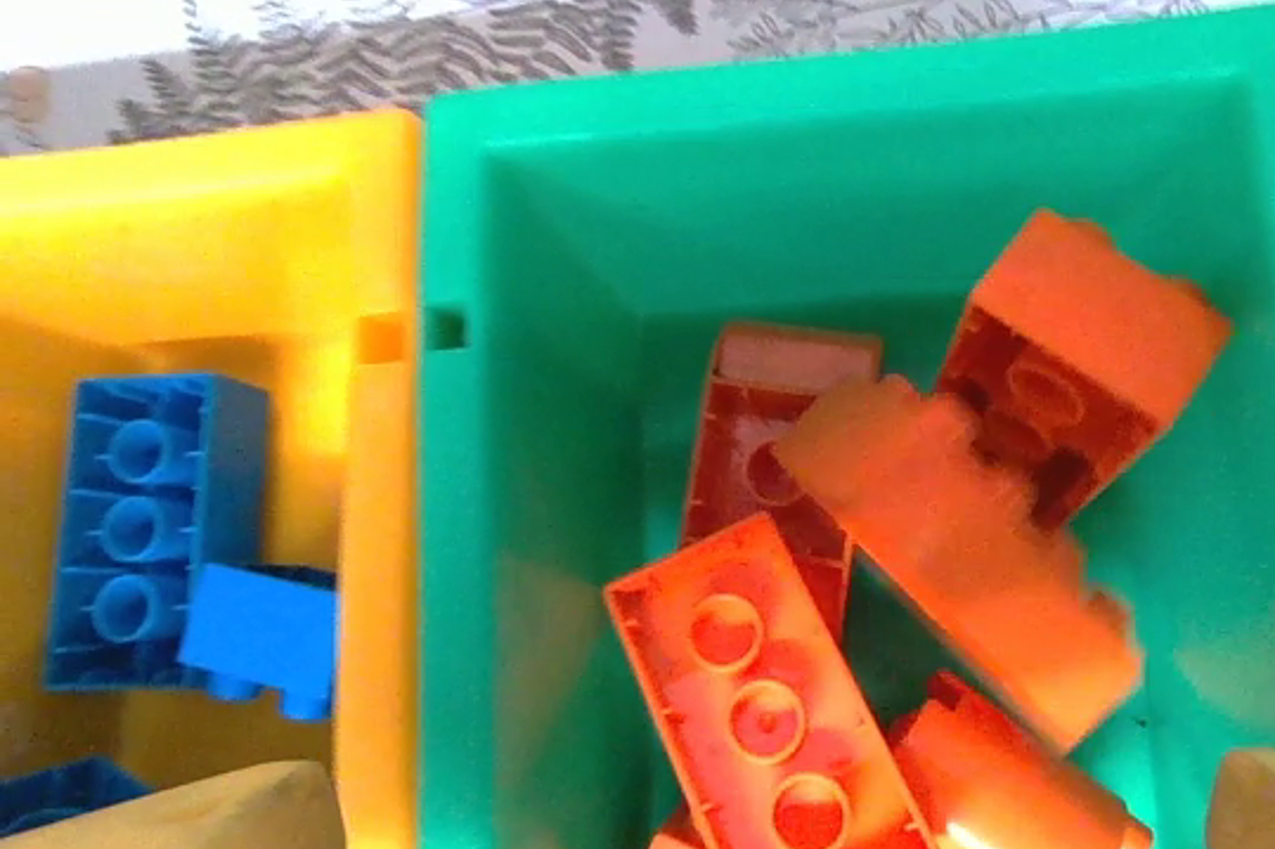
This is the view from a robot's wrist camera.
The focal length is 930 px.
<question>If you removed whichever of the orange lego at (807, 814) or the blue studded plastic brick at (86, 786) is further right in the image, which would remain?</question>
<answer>the blue studded plastic brick</answer>
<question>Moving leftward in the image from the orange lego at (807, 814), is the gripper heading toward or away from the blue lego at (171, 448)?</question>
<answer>toward</answer>
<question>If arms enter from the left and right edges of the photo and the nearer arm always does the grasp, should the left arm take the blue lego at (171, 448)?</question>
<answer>yes</answer>
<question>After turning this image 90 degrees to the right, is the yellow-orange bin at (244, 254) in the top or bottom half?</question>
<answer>top</answer>
